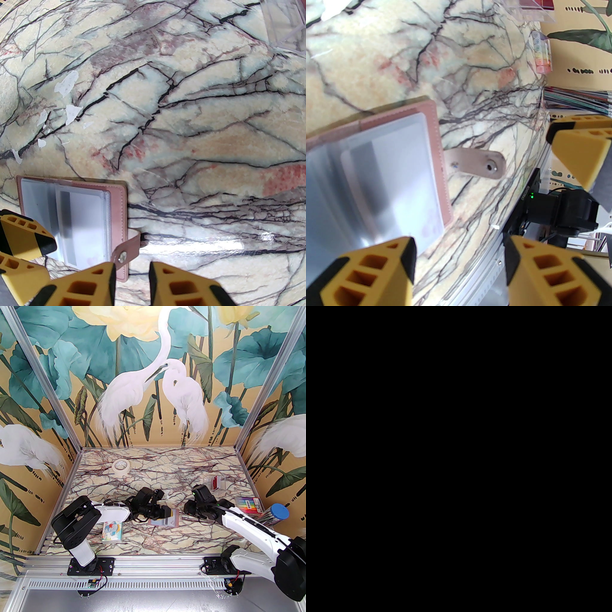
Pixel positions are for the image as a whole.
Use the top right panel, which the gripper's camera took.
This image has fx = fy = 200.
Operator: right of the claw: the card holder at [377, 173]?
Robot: No.
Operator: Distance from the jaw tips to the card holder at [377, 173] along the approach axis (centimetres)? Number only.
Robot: 2
